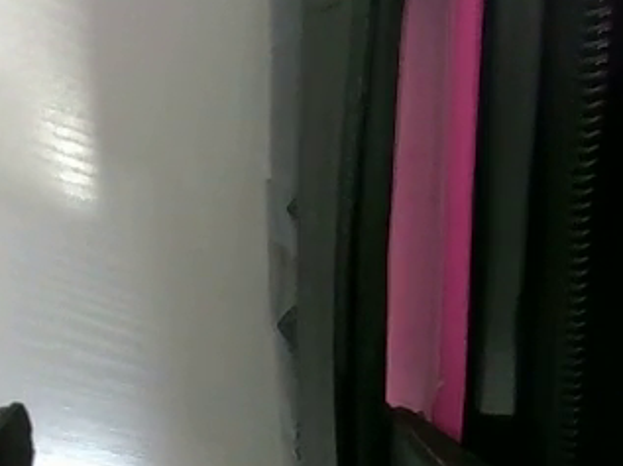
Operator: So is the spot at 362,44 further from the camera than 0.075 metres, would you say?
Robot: yes
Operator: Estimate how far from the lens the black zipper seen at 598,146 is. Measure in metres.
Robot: 0.110 metres
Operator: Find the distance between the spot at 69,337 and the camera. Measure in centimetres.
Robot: 19.5 centimetres
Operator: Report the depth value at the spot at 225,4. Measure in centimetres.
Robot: 20.0 centimetres
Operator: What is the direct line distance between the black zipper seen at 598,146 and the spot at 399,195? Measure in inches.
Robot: 1.3 inches
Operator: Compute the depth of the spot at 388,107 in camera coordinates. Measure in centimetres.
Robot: 12.3 centimetres
